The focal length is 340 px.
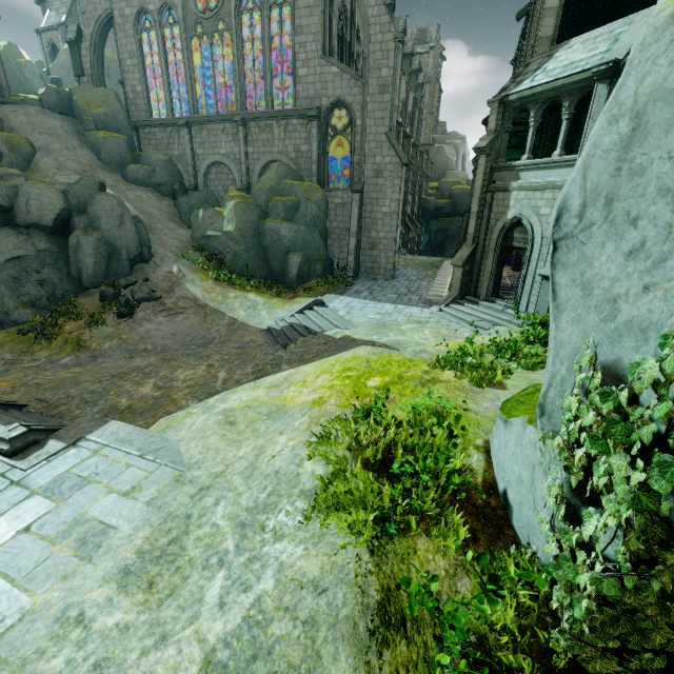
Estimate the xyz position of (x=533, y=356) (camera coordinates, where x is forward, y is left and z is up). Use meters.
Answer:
(9.74, -5.68, -0.56)

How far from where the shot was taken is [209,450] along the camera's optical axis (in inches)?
271

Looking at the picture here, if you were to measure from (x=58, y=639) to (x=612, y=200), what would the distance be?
7.65 meters

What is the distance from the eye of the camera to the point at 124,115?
2597 centimetres

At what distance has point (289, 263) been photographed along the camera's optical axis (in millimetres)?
21188

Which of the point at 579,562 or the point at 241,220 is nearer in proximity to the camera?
the point at 579,562

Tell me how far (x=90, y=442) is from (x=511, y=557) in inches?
320

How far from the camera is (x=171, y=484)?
6277 millimetres

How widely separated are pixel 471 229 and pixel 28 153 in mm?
27194

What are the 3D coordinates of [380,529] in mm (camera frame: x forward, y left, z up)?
(4203, -545, -2397)

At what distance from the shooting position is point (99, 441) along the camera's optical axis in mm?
7305

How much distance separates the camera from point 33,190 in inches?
642

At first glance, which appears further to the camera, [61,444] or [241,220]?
[241,220]

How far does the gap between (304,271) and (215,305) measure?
6.06 metres

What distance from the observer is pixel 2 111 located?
72.9ft

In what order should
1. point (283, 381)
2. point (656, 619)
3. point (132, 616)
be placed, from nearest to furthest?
1. point (656, 619)
2. point (132, 616)
3. point (283, 381)

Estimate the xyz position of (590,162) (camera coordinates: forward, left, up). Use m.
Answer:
(3.18, -2.39, 1.64)

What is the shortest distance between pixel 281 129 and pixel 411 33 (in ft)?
168

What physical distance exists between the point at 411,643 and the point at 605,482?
2.57 meters

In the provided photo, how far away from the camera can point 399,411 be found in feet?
22.0

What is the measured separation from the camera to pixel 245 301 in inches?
772

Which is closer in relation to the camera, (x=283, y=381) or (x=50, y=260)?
(x=283, y=381)

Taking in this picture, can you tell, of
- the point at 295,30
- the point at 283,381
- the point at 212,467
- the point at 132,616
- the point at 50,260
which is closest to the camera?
the point at 132,616
